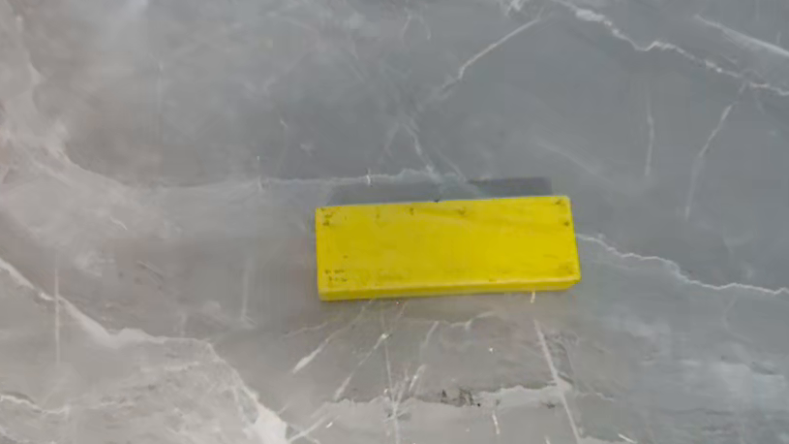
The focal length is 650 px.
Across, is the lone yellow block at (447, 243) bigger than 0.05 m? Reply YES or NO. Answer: NO
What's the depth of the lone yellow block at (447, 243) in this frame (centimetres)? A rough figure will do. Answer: 23 cm
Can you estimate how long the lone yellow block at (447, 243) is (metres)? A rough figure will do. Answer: 0.09 m
